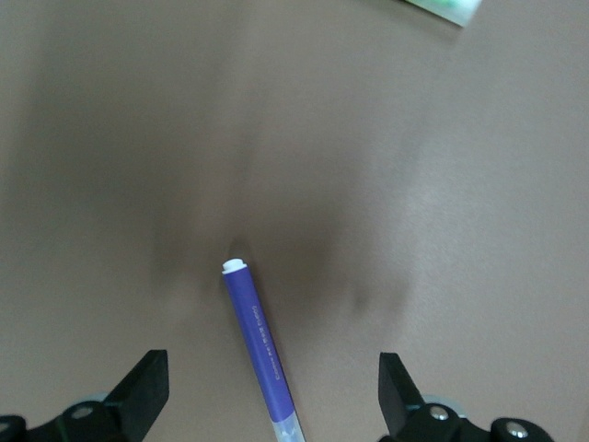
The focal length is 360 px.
In the tool frame, the up-or-down offset from the tool line to the purple pen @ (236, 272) is 0.032m up.
The along-axis distance from the fingertips to the purple pen works out to 0.041m.
Taken left-right from the claw, the purple pen is located 0.025m to the left.
